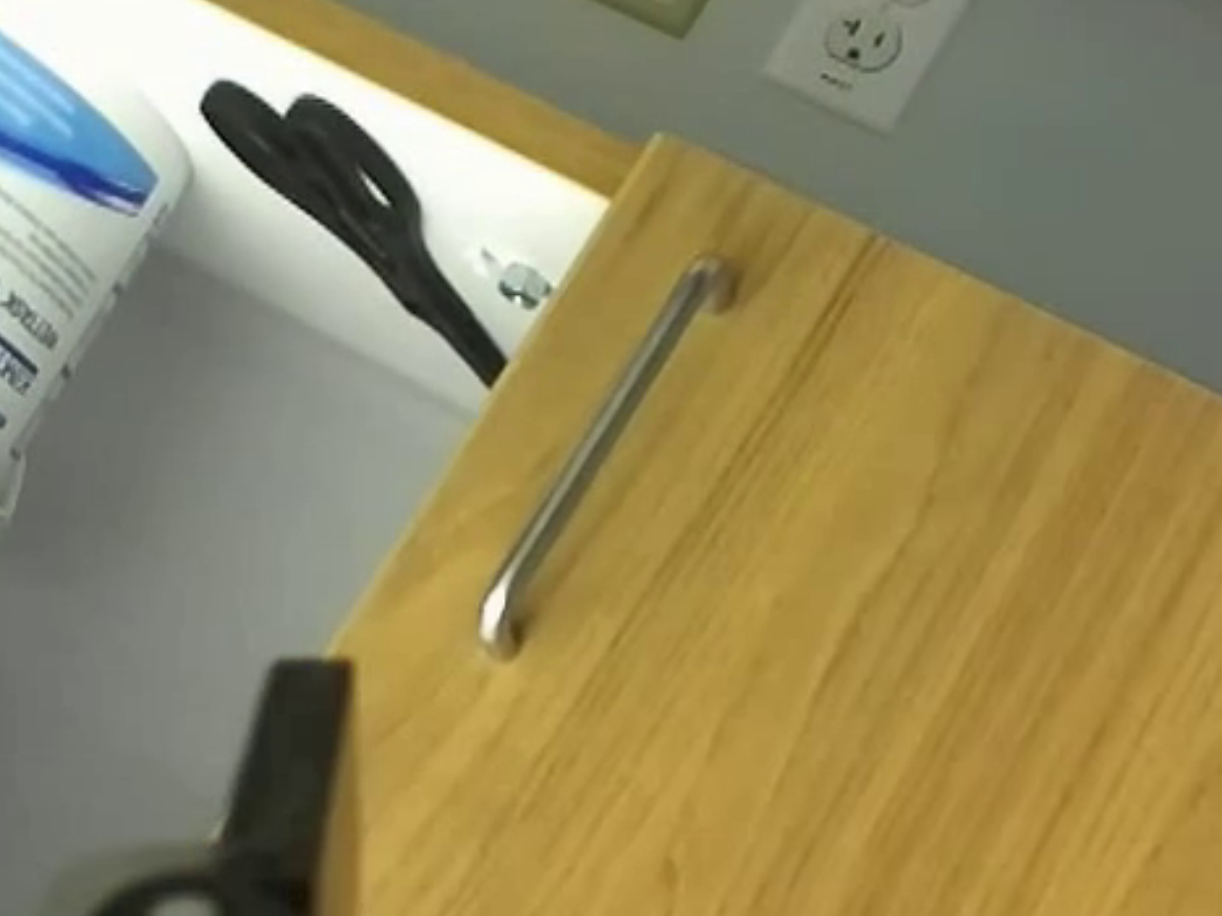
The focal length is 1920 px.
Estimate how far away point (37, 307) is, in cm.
65.4
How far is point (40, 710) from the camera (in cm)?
81.6
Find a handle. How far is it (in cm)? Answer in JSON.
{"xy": [705, 289], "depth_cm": 44.5}
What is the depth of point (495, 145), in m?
0.524
